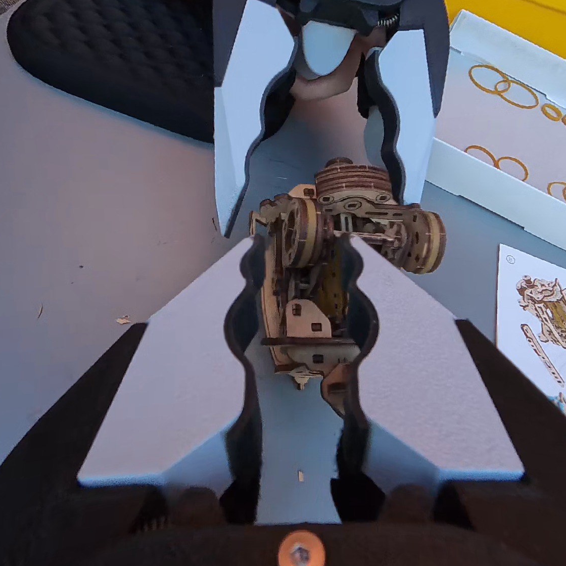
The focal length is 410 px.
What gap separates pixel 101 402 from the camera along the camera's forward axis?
0.078 meters

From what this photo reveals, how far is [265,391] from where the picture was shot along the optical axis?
0.659ft

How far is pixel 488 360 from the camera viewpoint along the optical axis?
0.082m

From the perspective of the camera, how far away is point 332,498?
0.184 m

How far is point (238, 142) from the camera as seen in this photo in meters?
0.179

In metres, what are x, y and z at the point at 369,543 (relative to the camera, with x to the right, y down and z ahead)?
(0.011, 0.033, 0.052)

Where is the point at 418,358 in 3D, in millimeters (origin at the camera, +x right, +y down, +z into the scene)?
(28, 15, 83)

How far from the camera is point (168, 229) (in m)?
0.233

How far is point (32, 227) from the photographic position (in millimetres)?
218

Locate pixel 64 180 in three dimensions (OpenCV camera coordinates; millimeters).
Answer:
(-121, -58, 235)

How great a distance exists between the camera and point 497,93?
35.5 cm

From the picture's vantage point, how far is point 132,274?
0.710 feet
